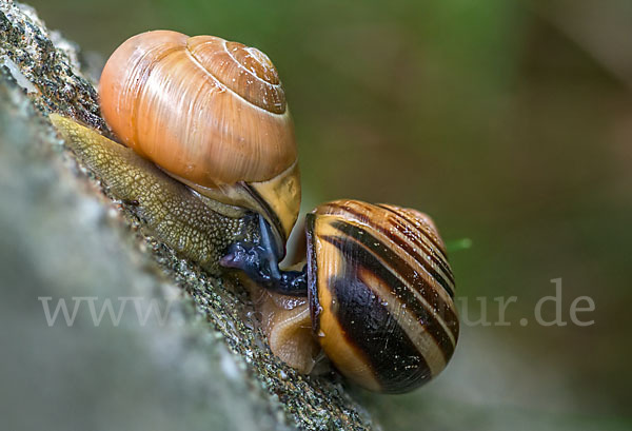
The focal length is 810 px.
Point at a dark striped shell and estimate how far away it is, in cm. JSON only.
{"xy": [380, 293], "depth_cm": 7.5}
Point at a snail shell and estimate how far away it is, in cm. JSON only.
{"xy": [206, 119], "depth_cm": 7.5}
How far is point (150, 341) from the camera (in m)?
0.06
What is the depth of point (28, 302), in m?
0.06
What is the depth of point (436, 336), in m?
0.08
